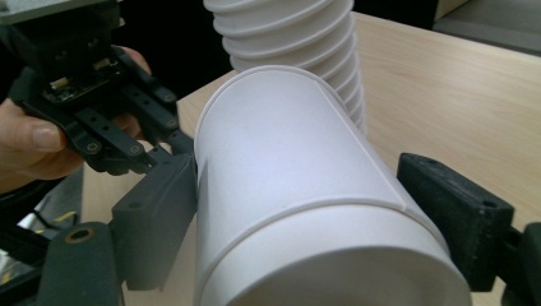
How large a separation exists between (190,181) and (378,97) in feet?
1.119

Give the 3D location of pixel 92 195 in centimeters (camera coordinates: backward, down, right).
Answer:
(-41.9, 6.6, -27.0)

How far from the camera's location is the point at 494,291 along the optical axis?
0.649ft

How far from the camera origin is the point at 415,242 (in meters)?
0.055

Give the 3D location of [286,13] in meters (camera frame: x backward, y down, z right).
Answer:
(-0.172, -0.087, 0.010)

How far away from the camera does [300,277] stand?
5.3 centimetres

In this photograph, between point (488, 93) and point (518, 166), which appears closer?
point (518, 166)

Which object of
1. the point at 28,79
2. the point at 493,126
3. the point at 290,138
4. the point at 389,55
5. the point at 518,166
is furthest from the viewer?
the point at 389,55

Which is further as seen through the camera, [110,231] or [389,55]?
[389,55]

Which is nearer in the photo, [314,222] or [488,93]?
[314,222]

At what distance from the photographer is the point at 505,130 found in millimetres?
281

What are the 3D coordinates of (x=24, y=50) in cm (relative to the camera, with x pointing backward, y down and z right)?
(-14.3, -5.3, -12.8)

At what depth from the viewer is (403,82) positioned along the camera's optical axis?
37.7 centimetres

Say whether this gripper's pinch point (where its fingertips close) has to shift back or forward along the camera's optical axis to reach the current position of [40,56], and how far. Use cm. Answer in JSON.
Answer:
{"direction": "forward", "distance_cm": 3.0}

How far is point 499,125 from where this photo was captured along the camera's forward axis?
287 millimetres

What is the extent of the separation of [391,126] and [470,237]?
285 millimetres

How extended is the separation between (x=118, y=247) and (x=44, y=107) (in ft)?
0.467

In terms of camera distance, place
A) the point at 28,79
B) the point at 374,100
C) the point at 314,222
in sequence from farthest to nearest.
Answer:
the point at 374,100, the point at 28,79, the point at 314,222

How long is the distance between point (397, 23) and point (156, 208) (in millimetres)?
547

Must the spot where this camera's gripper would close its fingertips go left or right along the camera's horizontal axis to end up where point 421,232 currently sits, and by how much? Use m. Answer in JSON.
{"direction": "right", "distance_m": 0.024}

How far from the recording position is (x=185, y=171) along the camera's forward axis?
84 millimetres

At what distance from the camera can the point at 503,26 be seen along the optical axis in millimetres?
1419

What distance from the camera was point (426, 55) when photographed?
1.316 ft

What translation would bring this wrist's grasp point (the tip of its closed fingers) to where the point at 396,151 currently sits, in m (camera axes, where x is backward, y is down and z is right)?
(-0.192, -0.008, 0.130)

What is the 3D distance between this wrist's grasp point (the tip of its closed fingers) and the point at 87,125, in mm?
129

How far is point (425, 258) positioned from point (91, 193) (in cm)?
48.0

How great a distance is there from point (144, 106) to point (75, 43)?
0.161ft
